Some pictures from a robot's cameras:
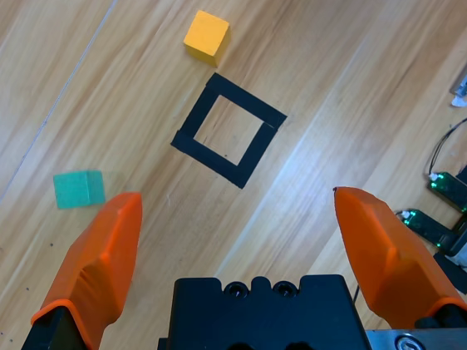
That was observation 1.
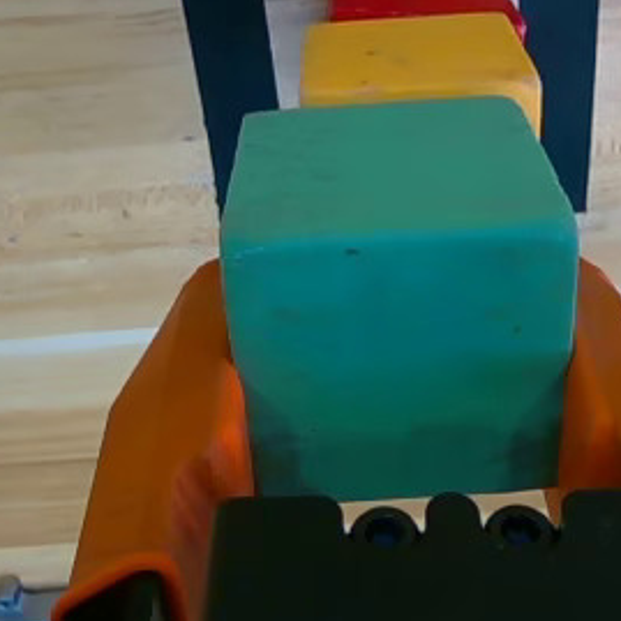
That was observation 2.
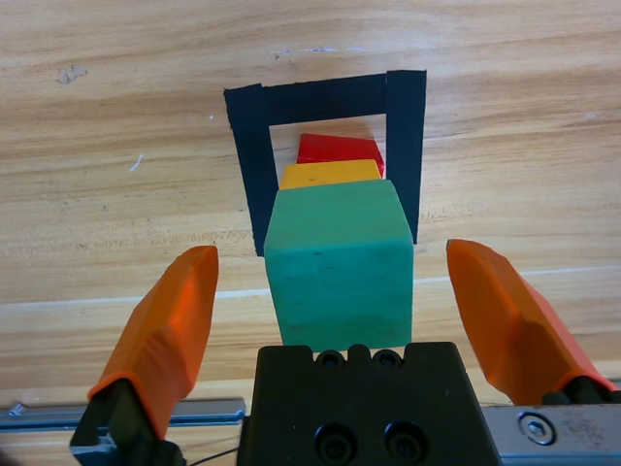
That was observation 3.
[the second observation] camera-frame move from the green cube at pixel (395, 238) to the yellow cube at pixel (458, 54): 0.015 m right, 0.033 m up and 0.057 m forward
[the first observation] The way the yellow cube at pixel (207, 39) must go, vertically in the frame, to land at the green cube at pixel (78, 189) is down.
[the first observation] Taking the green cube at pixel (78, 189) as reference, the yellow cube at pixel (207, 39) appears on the right side in the photo.
